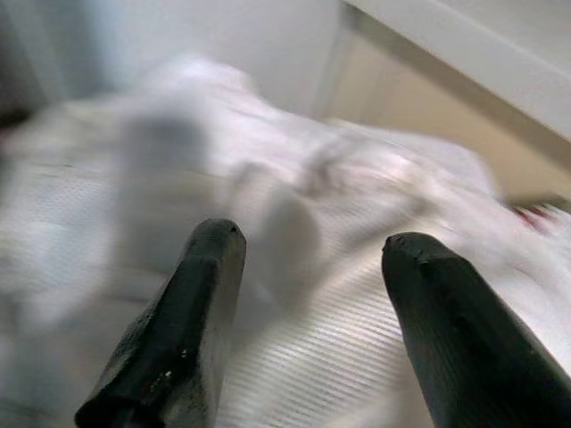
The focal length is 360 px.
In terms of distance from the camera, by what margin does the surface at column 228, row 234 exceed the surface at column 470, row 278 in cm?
2 centimeters.

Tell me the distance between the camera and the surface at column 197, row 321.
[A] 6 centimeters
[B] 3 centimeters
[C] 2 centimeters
[A]

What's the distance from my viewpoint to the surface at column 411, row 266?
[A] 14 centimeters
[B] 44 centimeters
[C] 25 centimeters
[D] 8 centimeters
[D]

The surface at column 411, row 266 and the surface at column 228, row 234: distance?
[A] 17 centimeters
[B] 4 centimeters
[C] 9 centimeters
[B]

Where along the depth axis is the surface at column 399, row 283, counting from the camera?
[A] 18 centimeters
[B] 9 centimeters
[B]

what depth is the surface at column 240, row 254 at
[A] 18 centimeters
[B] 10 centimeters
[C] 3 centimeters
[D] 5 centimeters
[B]

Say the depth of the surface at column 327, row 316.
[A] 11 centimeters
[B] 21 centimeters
[A]

